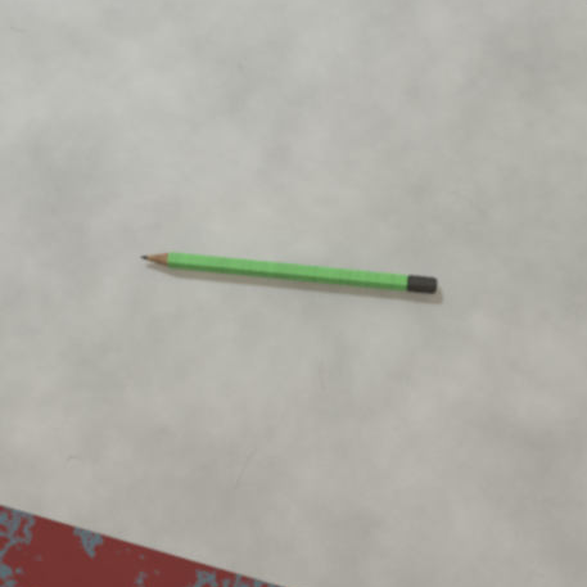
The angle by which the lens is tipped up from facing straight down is 15 deg.
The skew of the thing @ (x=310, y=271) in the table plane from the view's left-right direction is 7 deg.
